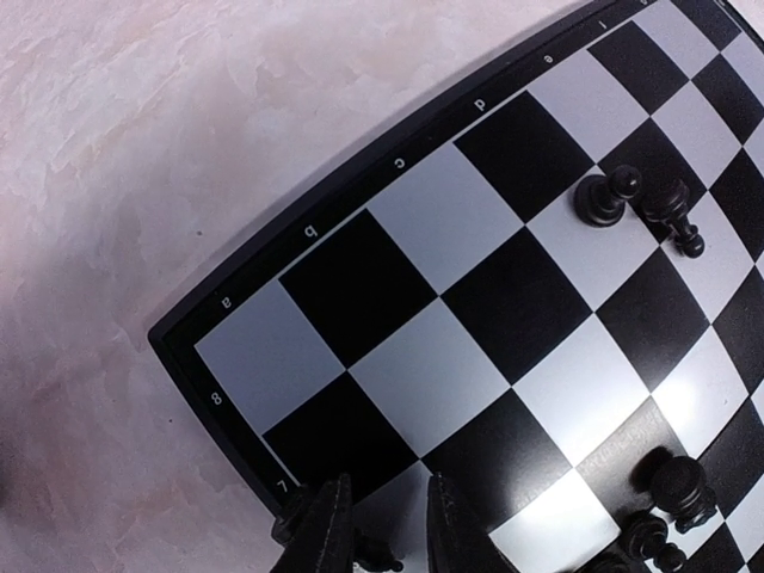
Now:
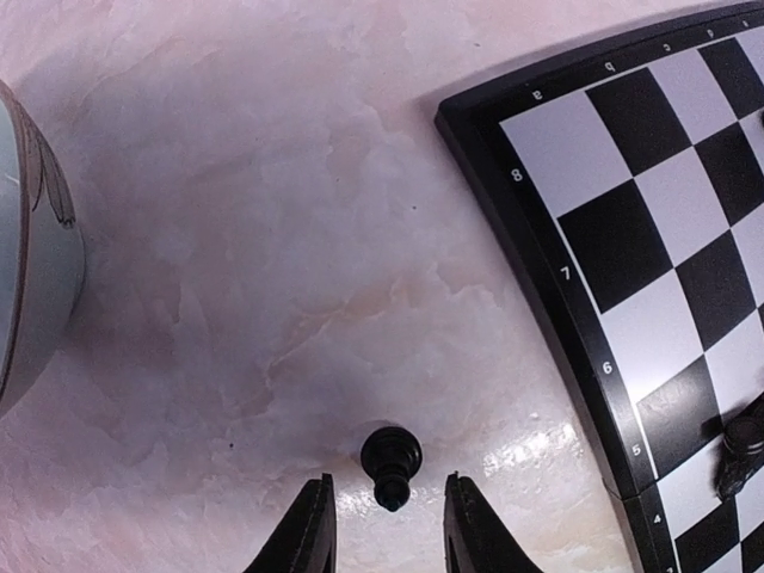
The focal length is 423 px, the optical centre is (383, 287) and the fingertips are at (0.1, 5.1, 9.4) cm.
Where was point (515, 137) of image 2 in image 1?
[210, 359]
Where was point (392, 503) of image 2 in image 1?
out of view
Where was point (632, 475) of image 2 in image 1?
out of view
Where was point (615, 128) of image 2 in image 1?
[318, 315]
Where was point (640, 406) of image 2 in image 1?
out of view
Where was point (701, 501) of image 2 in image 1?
out of view
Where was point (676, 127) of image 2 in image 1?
[407, 279]
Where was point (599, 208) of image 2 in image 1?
[313, 413]
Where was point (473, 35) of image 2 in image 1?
[196, 222]
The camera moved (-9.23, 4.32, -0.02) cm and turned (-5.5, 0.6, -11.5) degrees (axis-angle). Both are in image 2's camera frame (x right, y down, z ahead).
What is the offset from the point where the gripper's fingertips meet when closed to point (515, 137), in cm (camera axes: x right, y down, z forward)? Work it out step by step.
Same point in image 1: (210, 359)
Lens distortion: noticeable, but triangulation still works here
Without the rotation = (210, 359) rotated by (5.5, -0.6, 11.5) degrees = (199, 282)
Parallax in x = 199 - 515 = -316 px
Pixels from centre = 199 - 383 = -184 px
Depth = (focal length * move right - pixels from centre * move ahead) / parallax = (423 * (-9.23) - (-184) * (-0.02)) / (-316) = (-3904.29 - 3.68) / (-316) = -3907.97 / (-316) = 12.4 cm
Right of the camera: about 4.1 cm
Down from the camera: about -4.7 cm
Offset = (right, down, depth) - fingertips = (4.1, -4.7, 12.4) - (0.1, 5.1, 9.4) = (4.0, -9.8, 3.0) cm
Would closing now pinch that exact spot? no
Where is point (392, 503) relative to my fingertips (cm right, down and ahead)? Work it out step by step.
Same point in image 1: out of view, so can't triangulate
Estimated depth: about 9.9 cm
Right of the camera: about 0.2 cm
Down from the camera: about 5.6 cm
Offset = (right, down, depth) - fingertips = (0.2, 5.6, 9.9) - (0.1, 5.1, 9.4) = (0.1, 0.5, 0.5) cm
Would closing now pinch that exact spot? yes
